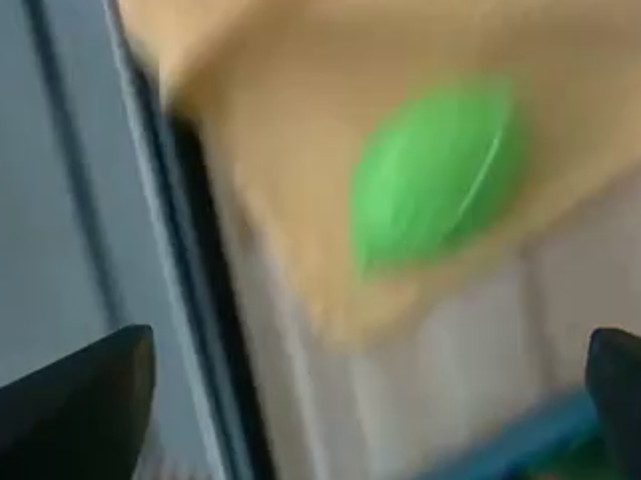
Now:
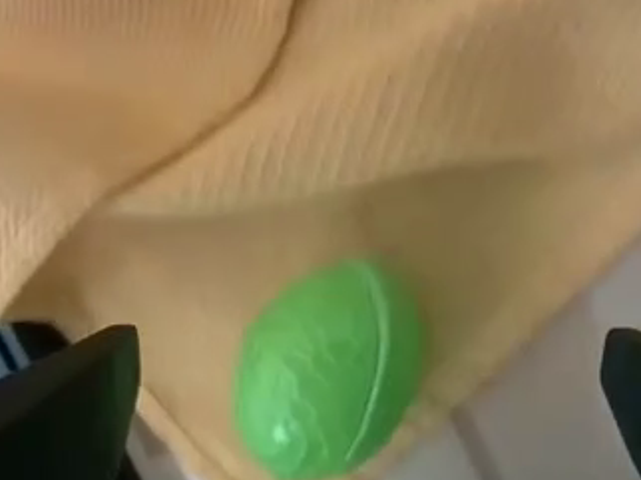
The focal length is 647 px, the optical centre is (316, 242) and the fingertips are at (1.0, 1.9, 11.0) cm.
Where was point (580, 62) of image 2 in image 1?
out of view
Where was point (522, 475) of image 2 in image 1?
[564, 311]
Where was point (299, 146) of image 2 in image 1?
out of view
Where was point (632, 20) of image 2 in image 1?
out of view
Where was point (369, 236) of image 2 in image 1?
[496, 77]
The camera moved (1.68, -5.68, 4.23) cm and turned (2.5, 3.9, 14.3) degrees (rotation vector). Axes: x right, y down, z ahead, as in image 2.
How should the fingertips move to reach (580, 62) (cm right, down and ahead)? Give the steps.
Match in image 1: out of view, so can't triangulate
Depth ≈ 15.0 cm
Right of the camera = (x - centre x) × depth / focal length = (580 - 316) × 15.0 / 647 = 6.1 cm
Down from the camera = (y - centre y) × depth / focal length = (62 - 242) × 15.0 / 647 = -4.2 cm
From the fingertips = (right, down, depth) - fingertips = (6.1, -4.2, 15.0) - (1.0, 1.9, 11.0) = (5.1, -6.1, 4.0) cm
Between the fingers? no
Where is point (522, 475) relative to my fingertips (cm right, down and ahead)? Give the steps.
Match in image 1: (564, 311)
Lens distortion: small
With the camera's turn undone = (564, 311) rotated by (-2.5, -3.9, -14.3) degrees = (528, 281)
Shift in y = 281 - 475 = -194 px
Pixels from centre = 281 - 242 = 39 px
Depth = (focal length × move down - pixels from centre × move ahead) / shift = (647 × (-5.68) - 39 × 4.23) / (-194) = (-3674.96 - 164.97) / (-194) = -3839.93 / (-194) = 19.8 cm
Right of the camera = (x - centre x) × depth / focal length = (522 - 316) × 19.8 / 647 = 6.3 cm
Down from the camera = (y - centre y) × depth / focal length = (475 - 242) × 19.8 / 647 = 7.1 cm
From the fingertips = (right, down, depth) - fingertips = (6.3, 7.1, 19.8) - (1.0, 1.9, 11.0) = (5.3, 5.2, 8.8) cm
Between the fingers? no
